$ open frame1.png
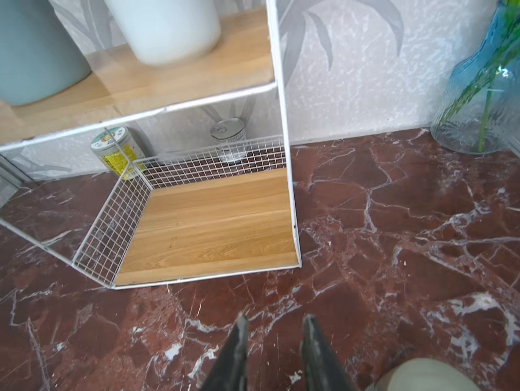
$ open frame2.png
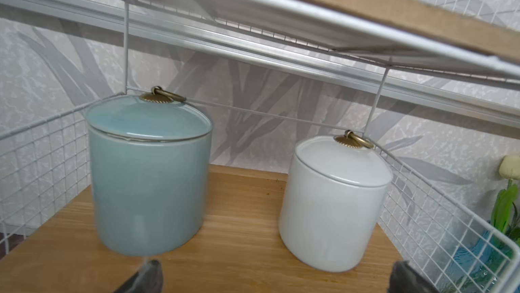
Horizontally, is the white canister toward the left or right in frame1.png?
Left

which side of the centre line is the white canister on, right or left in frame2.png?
Right

